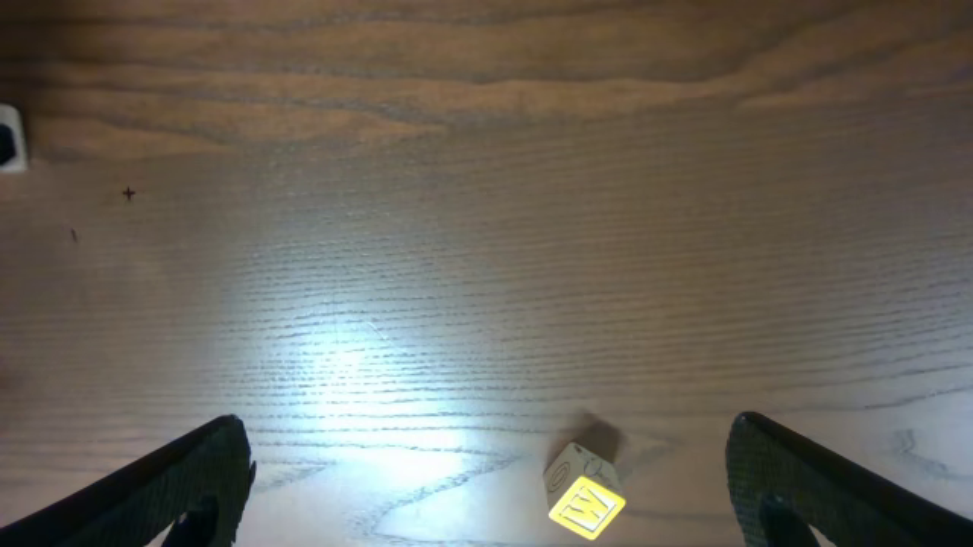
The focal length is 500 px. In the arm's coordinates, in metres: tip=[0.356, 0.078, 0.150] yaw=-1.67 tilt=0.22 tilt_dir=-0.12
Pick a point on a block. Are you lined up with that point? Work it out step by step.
Block: pixel (586, 502)
Spot straight below the gripper: (481, 272)
Error right in the picture: about 0.055 m
Error up in the picture: about -0.114 m
Picture right, in the arm's axes = (cos(yaw), sin(yaw)) = (cos(-1.67), sin(-1.67)) = (-0.099, -0.995)
Picture up, in the arm's axes = (-sin(yaw), cos(yaw)) = (0.995, -0.099)
Move = error right * picture right + error up * picture up = 0.055 * (-0.099, -0.995) + (-0.114) * (0.995, -0.099) = (-0.119, -0.043) m
New position = tip + move = (0.356, 0.078) + (-0.119, -0.043) = (0.237, 0.035) m
Distance to move = sqrt((-0.119)^2 + (-0.043)^2) = 0.127 m
Lined up (within 0.02 m)? 0.127 >= 0.02, so no
